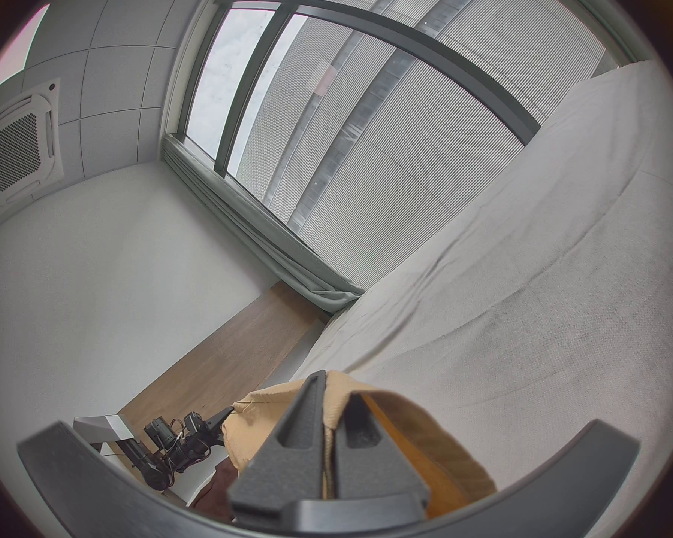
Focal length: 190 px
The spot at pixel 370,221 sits 1.1 meters from the camera.
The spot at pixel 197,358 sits 0.8 meters from the camera.
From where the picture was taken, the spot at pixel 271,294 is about 1.3 meters away.
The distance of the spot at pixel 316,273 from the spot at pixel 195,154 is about 1.6 meters.
